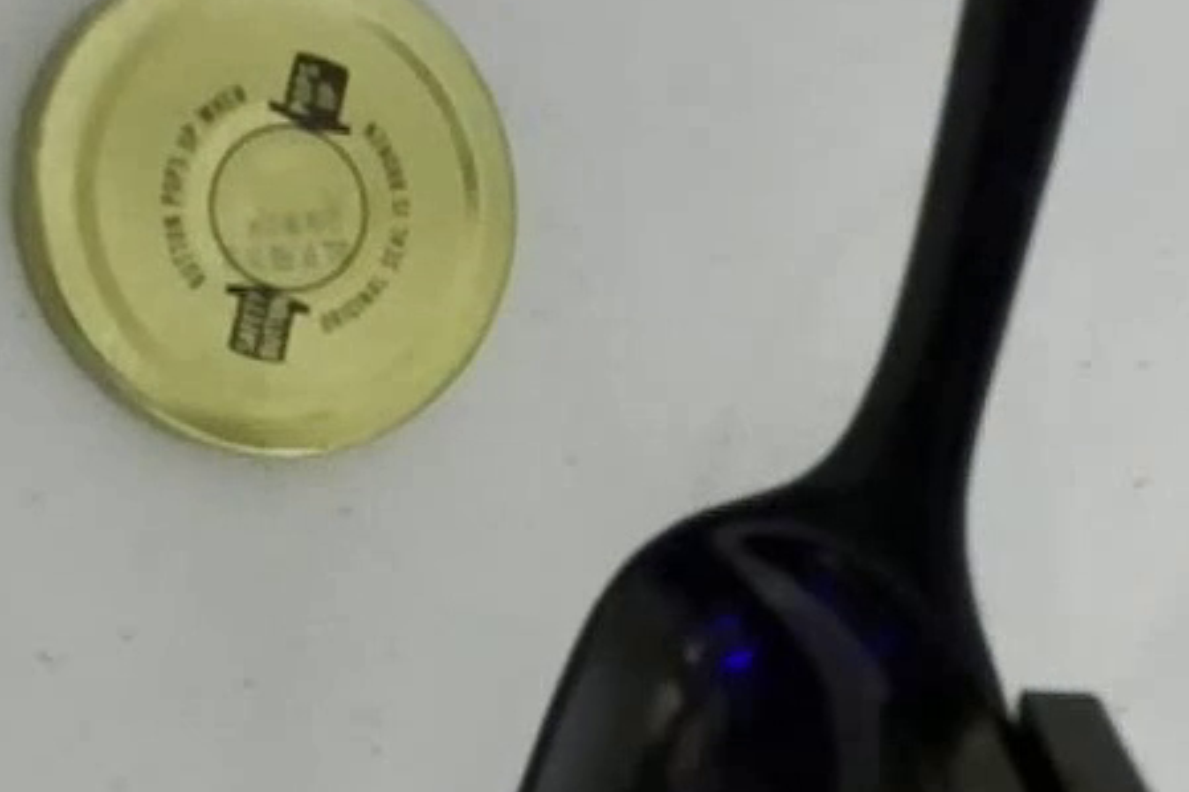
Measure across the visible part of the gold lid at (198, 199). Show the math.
Physical size ~ 6.5 cm
Edges: (17, 199), (512, 199)
Apparent size = 512 - 17 = 495 px
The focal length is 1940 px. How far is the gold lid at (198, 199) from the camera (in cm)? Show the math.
Distance from the camera = focal length * physical size / apparent size = 1940 * 6.5 / 495 = 25.5 cm
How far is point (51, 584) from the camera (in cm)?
25.5
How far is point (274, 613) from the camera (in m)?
0.271
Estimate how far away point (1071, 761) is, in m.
0.151
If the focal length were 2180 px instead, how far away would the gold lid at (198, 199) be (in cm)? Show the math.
Distance from the camera = focal length * physical size / apparent size = 2180 * 6.5 / 495 = 28.6 cm
